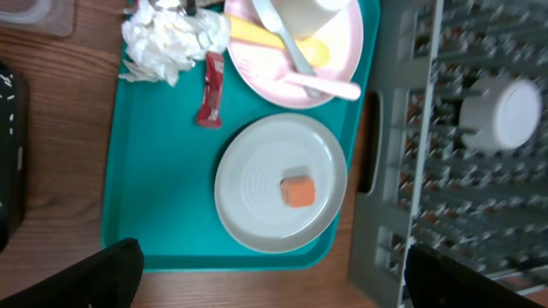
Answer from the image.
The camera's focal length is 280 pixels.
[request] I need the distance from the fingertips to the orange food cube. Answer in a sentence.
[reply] Right now, the orange food cube is 27.1 cm from the gripper tips.
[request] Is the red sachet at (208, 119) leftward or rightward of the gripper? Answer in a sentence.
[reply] In the photo, the red sachet is found to the left of the gripper.
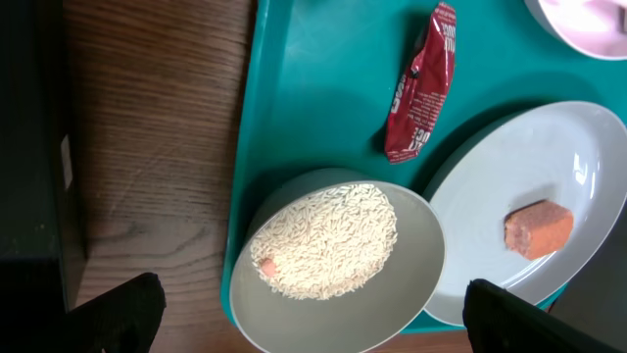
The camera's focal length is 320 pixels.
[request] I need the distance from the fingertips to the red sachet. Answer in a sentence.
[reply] Right now, the red sachet is 12.6 cm from the gripper tips.
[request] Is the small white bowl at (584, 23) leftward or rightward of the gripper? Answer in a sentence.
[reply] In the photo, the small white bowl at (584, 23) is found to the right of the gripper.
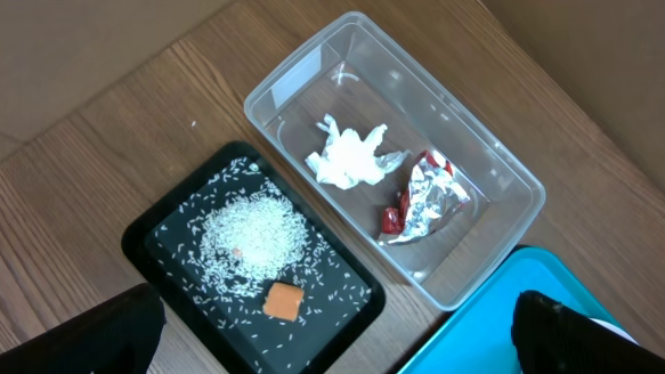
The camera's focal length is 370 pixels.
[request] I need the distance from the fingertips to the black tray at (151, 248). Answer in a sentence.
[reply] Right now, the black tray is 42.3 cm from the gripper tips.
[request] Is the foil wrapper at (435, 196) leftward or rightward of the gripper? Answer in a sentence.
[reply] In the photo, the foil wrapper at (435, 196) is found to the right of the gripper.
